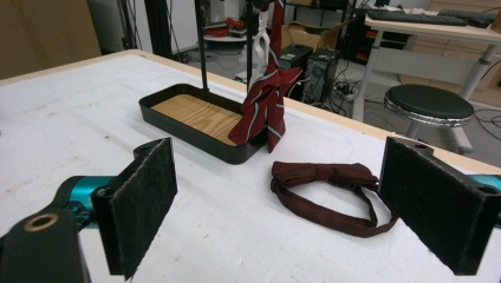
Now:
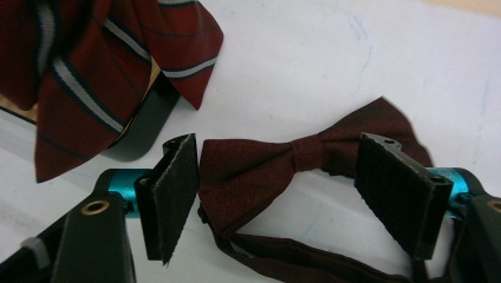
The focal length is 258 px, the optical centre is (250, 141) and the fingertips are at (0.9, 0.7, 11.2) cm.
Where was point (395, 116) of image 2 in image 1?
[363, 166]
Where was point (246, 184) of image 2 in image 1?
[295, 173]
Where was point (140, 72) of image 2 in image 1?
[263, 121]
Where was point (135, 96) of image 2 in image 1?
[256, 130]
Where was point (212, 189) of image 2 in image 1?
[279, 172]
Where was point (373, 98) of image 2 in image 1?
[354, 162]
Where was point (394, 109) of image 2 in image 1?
[363, 166]
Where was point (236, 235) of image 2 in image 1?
[286, 189]
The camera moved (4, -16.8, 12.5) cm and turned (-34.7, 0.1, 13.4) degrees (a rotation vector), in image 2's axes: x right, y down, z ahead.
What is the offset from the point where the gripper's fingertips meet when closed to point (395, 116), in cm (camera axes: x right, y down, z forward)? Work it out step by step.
Match in image 1: (363, 166)
Lens distortion: small
Corrected for the turn = (363, 166) rotated by (34.7, -0.1, -13.4) degrees = (365, -36)
Shift in y = -36 - 116 = -152 px
Pixels from centre = -36 - 141 = -177 px
Depth = (focal length * move down - pixels from centre * move ahead) / shift = (258 * (-16.8) - (-177) * 12.5) / (-152) = (-4334.4 - (-2212.5)) / (-152) = -2121.9 / (-152) = 14.0 cm
Right of the camera = (x - centre x) * depth / focal length = (395 - 250) * 14.0 / 258 = 7.9 cm
Down from the camera = (y - centre y) * depth / focal length = (116 - 141) * 14.0 / 258 = -1.4 cm
Offset = (right, down, depth) - fingertips = (7.9, -1.4, 14.0) - (0.9, 0.7, 11.2) = (7.0, -2.1, 2.8) cm
Between the fingers? no
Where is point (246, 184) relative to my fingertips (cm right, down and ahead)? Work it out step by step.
Match in image 1: (295, 173)
Lens distortion: small
Corrected for the turn = (295, 173) rotated by (34.7, -0.1, -13.4) degrees = (287, -6)
Shift in y = -6 - 184 = -190 px
Pixels from centre = -6 - 141 = -147 px
Depth = (focal length * move down - pixels from centre * move ahead) / shift = (258 * (-16.8) - (-147) * 12.5) / (-190) = (-4334.4 - (-1837.5)) / (-190) = -2496.9 / (-190) = 13.1 cm
Right of the camera = (x - centre x) * depth / focal length = (246 - 250) * 13.1 / 258 = -0.2 cm
Down from the camera = (y - centre y) * depth / focal length = (184 - 141) * 13.1 / 258 = 2.2 cm
Offset = (right, down, depth) - fingertips = (-0.2, 2.2, 13.1) - (0.9, 0.7, 11.2) = (-1.1, 1.5, 1.9) cm
Between the fingers? no
